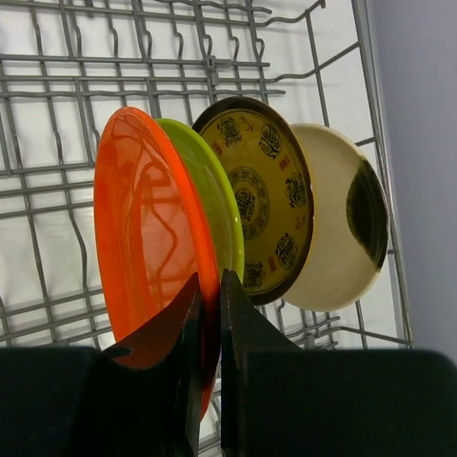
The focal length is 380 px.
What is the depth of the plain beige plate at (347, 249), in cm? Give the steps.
Real size ≈ 12.9 cm
Edge pixels: (334, 309), (341, 134)
Size in the image = √((341 − 334)² + (309 − 134)²) = 175 px
Distance = focal length × real size ÷ size in the image = 380 × 12.9 ÷ 175 = 28.0 cm
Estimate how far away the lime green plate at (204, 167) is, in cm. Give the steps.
Real size ≈ 8.9 cm
Edge pixels: (182, 124), (243, 274)
Size in the image = √((243 − 182)² + (274 − 124)²) = 162 px
Distance = focal length × real size ÷ size in the image = 380 × 8.9 ÷ 162 = 20.9 cm
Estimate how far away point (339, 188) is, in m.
0.282
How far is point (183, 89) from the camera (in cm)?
33.6
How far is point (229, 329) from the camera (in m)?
0.085
